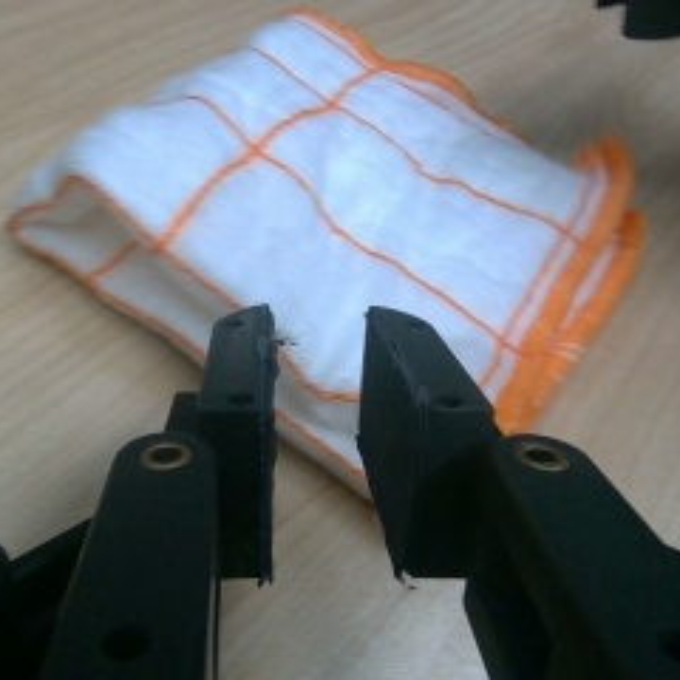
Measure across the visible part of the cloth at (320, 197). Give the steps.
True span ≈ 13.0 cm
Edges: (164, 87), (566, 372)
Span in pixels = √((566 - 164)² + (372 - 87)²) = 493 px
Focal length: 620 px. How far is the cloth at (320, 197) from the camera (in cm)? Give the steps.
Depth = focal length × true span / span in pixels = 620 × 13.0 / 493 = 16.3 cm
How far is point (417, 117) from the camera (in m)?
0.196
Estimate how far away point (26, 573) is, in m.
0.063
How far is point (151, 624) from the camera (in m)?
0.050
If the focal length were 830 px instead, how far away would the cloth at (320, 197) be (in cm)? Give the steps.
Depth = focal length × true span / span in pixels = 830 × 13.0 / 493 = 21.9 cm
